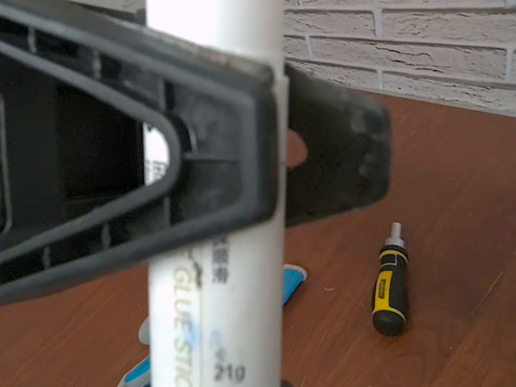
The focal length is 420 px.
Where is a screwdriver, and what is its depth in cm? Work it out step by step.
Pixel: (389, 288)
Edge pixels: (390, 232), (390, 336)
Size in the image = 336 - 232 = 104 px
Real size ≈ 9.9 cm
Depth = focal length * real size / size in the image = 420 * 9.9 / 104 = 40.0 cm
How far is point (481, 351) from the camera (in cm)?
32.9
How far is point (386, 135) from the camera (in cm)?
6.7
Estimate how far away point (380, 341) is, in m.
0.363
